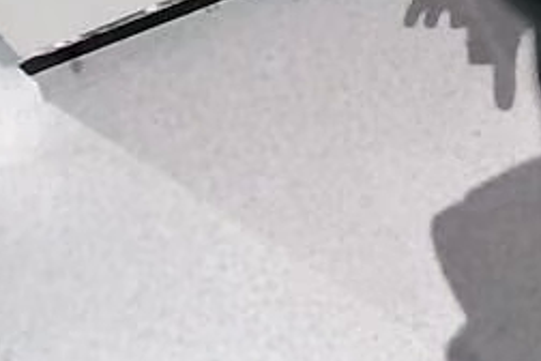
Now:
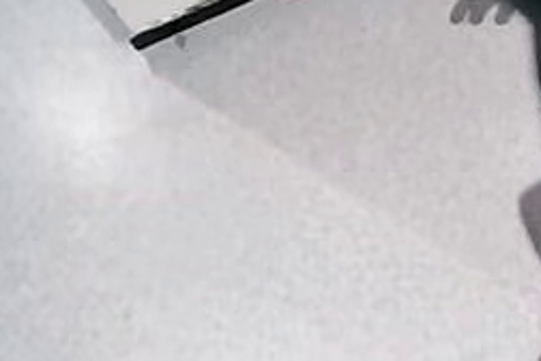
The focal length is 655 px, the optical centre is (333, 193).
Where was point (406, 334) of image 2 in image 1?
out of view
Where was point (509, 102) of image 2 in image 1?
[407, 138]
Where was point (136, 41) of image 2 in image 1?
[26, 67]
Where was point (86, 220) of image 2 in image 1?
out of view
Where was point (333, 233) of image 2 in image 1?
[229, 269]
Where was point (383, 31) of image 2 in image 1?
[285, 63]
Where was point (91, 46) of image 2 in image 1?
out of view
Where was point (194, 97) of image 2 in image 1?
[87, 127]
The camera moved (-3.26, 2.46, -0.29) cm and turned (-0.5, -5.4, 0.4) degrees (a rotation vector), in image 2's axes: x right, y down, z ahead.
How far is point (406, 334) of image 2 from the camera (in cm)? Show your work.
In image 1: out of view, so can't triangulate
Depth: about 50.5 cm
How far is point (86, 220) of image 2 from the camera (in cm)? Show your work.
In image 1: out of view, so can't triangulate
Depth: about 56.2 cm
